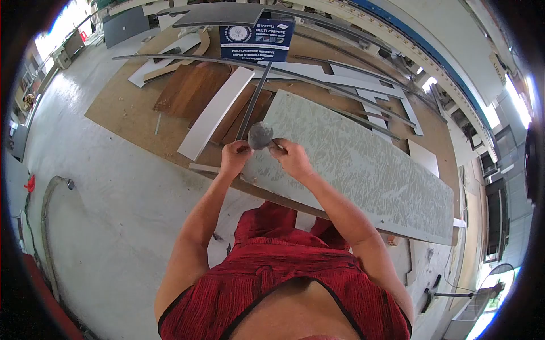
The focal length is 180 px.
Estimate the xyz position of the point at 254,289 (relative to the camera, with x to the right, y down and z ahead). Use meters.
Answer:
(-0.025, 0.170, 0.186)

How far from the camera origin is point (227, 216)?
39.75 inches

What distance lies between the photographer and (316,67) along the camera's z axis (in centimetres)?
73.3

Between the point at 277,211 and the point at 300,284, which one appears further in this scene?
the point at 277,211

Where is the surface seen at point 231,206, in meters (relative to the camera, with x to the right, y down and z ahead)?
(-0.265, 0.281, 1.062)

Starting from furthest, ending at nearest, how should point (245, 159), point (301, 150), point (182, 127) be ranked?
point (182, 127) > point (245, 159) > point (301, 150)

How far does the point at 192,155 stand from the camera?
48.4 cm

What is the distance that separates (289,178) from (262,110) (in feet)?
0.877

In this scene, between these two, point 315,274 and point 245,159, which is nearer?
point 315,274

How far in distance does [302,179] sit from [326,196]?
0.211 feet

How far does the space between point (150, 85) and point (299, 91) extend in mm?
663

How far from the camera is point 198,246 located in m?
0.303

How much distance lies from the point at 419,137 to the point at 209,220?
3.666ft

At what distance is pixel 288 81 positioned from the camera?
0.701 meters

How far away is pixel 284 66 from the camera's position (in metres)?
0.679

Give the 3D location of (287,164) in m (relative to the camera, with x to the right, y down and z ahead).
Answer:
(0.029, 0.006, 0.384)

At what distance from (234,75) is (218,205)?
1.565 feet

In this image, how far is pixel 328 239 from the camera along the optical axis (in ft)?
2.027

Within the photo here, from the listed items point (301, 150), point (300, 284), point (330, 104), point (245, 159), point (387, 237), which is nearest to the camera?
point (300, 284)

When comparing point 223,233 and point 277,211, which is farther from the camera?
point 223,233

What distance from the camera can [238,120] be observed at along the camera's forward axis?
1.855 ft

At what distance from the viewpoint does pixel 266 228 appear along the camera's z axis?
1.595 feet

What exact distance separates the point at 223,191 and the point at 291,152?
0.190 metres
